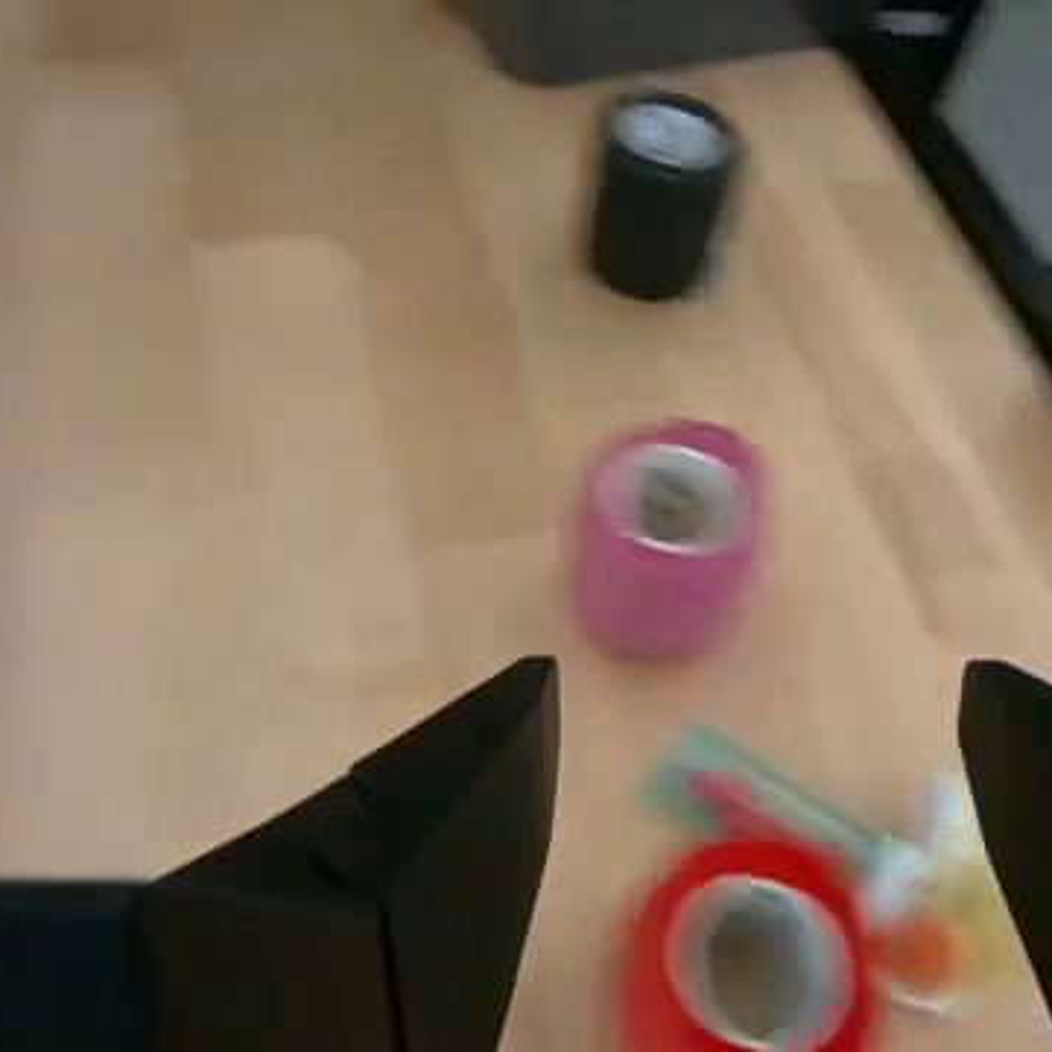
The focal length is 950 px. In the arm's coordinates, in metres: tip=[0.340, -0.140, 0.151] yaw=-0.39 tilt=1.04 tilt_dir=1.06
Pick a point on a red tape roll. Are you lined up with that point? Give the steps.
Red tape roll: at (752, 872)
Where the gripper would land, going straight down: (589, 997)
Offset right in the image: about 0.026 m
Offset up in the image: about 0.014 m
Image right, in the arm's axes = (cos(yaw), sin(yaw)) = (cos(-0.39), sin(-0.39)) = (0.925, -0.380)
Image up, in the arm's axes = (-sin(yaw), cos(yaw)) = (0.380, 0.925)
Move = offset right * image right + offset up * image up = 0.026 * (0.925, -0.380) + 0.014 * (0.380, 0.925) = (0.029, 0.003) m
Goal = tip + move = (0.340, -0.140) + (0.029, 0.003) = (0.369, -0.137) m
Distance to move = sqrt(0.029^2 + 0.003^2) = 0.029 m
Lined up (within 0.02 m)? 0.029 >= 0.02, so no
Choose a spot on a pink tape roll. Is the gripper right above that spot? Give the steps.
Pink tape roll: at (673, 480)
Where the gripper would land, going straight down: (589, 997)
Offset right in the image: about 0.007 m
Offset up in the image: about 0.107 m
Image right, in the arm's axes = (cos(yaw), sin(yaw)) = (cos(-0.39), sin(-0.39)) = (0.925, -0.380)
Image up, in the arm's axes = (-sin(yaw), cos(yaw)) = (0.380, 0.925)
Move = offset right * image right + offset up * image up = 0.007 * (0.925, -0.380) + 0.107 * (0.380, 0.925) = (0.047, 0.096) m
Goal = tip + move = (0.340, -0.140) + (0.047, 0.096) = (0.387, -0.044) m
Distance to move = sqrt(0.047^2 + 0.096^2) = 0.107 m
Lined up (within 0.02 m)? 0.107 >= 0.02, so no
